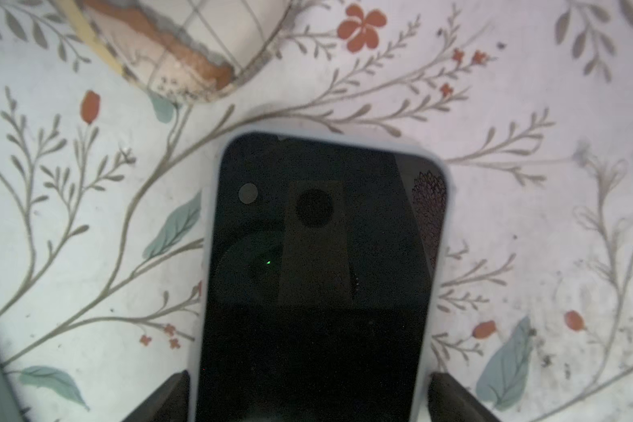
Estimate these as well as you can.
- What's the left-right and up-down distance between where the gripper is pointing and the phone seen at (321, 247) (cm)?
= 0.2 right, then 4.5 up
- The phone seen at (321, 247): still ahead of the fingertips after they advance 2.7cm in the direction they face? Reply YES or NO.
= NO.
